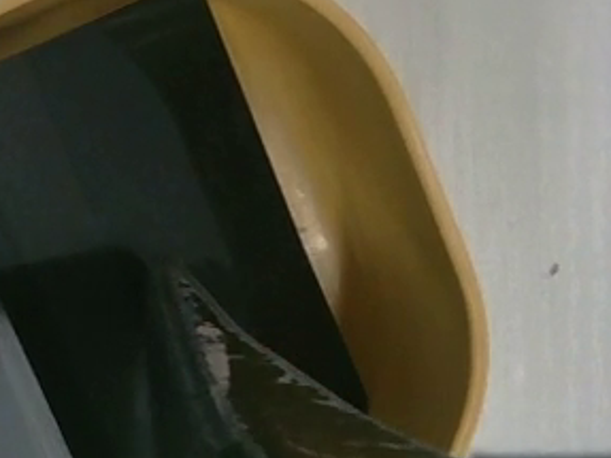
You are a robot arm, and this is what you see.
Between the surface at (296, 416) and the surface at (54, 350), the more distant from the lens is the surface at (54, 350).
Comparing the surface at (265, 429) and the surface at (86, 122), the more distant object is the surface at (86, 122).
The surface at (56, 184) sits 5.4 inches from the camera.
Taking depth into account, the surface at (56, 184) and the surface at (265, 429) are 2.7 inches apart.
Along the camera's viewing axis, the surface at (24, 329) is 5.4 inches out.
